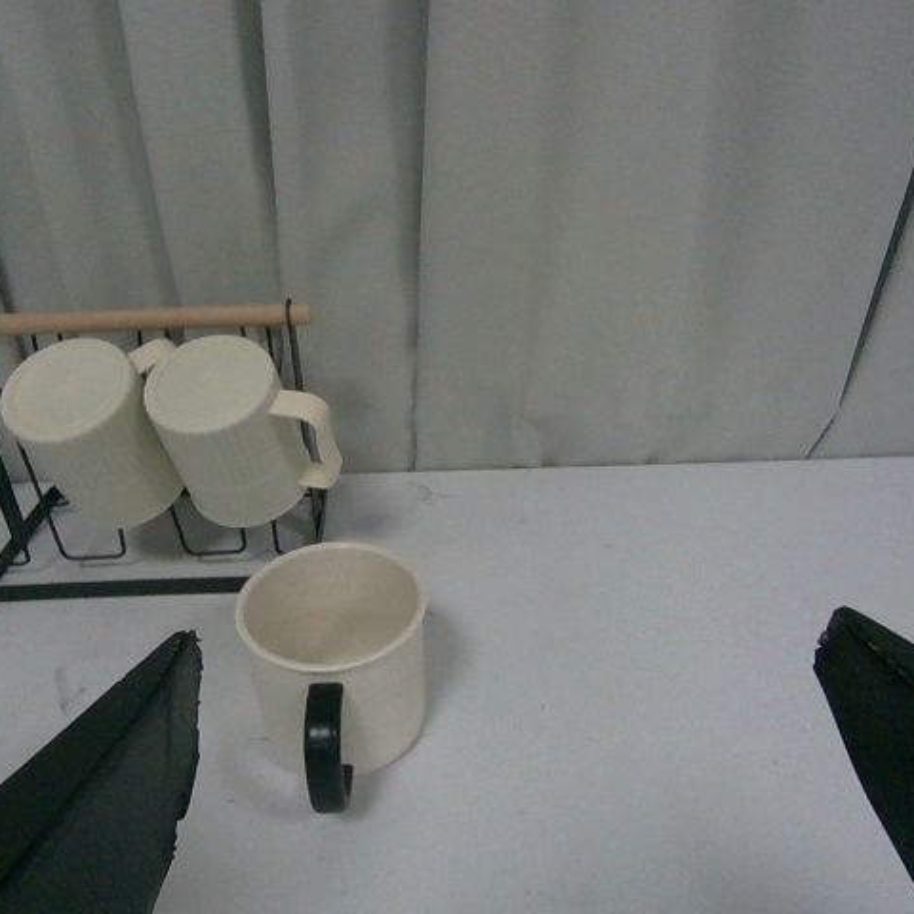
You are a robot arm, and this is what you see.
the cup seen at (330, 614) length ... 119 mm
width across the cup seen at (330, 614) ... 79 mm
